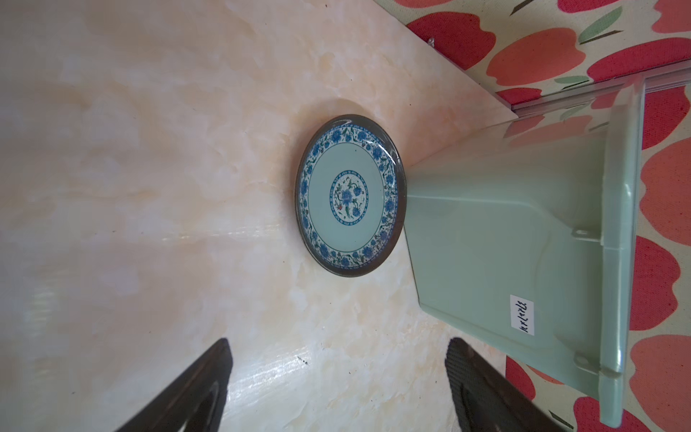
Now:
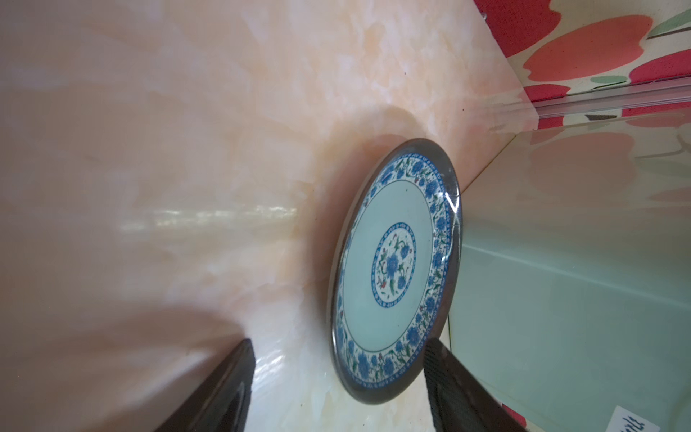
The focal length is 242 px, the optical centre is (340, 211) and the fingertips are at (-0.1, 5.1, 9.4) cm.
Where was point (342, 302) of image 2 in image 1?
[307, 205]
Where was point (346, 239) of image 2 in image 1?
[304, 165]
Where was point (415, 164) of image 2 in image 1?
[359, 133]
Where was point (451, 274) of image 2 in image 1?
[400, 215]
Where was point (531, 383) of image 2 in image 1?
[464, 298]
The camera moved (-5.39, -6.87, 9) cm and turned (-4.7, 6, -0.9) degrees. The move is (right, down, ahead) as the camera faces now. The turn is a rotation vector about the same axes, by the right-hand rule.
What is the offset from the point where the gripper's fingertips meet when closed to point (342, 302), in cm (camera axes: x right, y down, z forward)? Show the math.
Same point in image 1: (307, 205)
Lens distortion: small
Without the rotation = (307, 205) rotated by (4.7, -6, 0.9) degrees = (281, 184)
Parallax in y = 184 − 302 = -118 px
Pixels from centre = 184 − 211 = -27 px
Depth = (focal length × move down − pixels from centre × move ahead) ÷ parallax = (242 × (-6.87) − (-27) × 9) ÷ (-118) = (-1662.54 − (-243)) ÷ (-118) = -1419.54 ÷ (-118) = 12.0 cm
Right of the camera ≈ 0.1 cm
Down from the camera ≈ 4.2 cm
From the fingertips = (right, down, depth) − fingertips = (0.1, 4.2, 12.0) − (-0.1, 5.1, 9.4) = (0.2, -0.9, 2.6) cm
Between the fingers? no
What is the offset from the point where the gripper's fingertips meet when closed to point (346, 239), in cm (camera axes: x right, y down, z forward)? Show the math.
Same point in image 1: (304, 165)
Lens distortion: small
Without the rotation = (304, 165) rotated by (4.7, -6, 0.9) degrees = (278, 142)
Parallax in y = 142 − 239 = -97 px
Pixels from centre = 142 − 211 = -69 px
Depth = (focal length × move down − pixels from centre × move ahead) ÷ parallax = (242 × (-6.87) − (-69) × 9) ÷ (-97) = (-1662.54 − (-621)) ÷ (-97) = -1041.54 ÷ (-97) = 10.7 cm
Right of the camera = (x − centre x) × depth ÷ focal length = (346 − 340) × 10.7 ÷ 242 = 0.3 cm
Down from the camera = (y − centre y) × depth ÷ focal length = (239 − 211) × 10.7 ÷ 242 = 1.2 cm
From the fingertips = (right, down, depth) − fingertips = (0.3, 1.2, 10.7) − (-0.1, 5.1, 9.4) = (0.4, -3.9, 1.3) cm
Between the fingers? no
